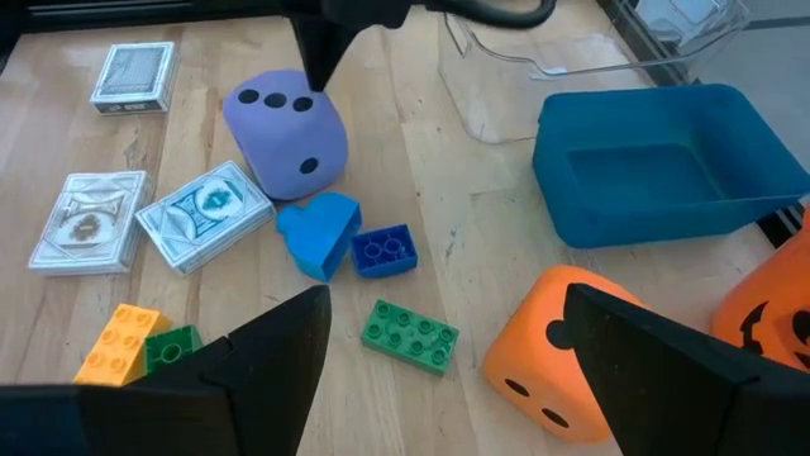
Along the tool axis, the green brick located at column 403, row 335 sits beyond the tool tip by 0.147 m.
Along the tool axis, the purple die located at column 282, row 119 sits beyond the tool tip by 0.225 m.
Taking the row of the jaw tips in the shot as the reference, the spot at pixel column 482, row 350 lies below it.
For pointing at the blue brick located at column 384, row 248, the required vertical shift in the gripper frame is down.
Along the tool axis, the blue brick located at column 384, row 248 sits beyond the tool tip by 0.198 m.
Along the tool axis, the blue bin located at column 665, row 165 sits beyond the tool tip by 0.301 m.
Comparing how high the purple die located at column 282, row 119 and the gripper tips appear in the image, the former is higher.
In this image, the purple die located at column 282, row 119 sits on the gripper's left.
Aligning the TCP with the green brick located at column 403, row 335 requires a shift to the left.
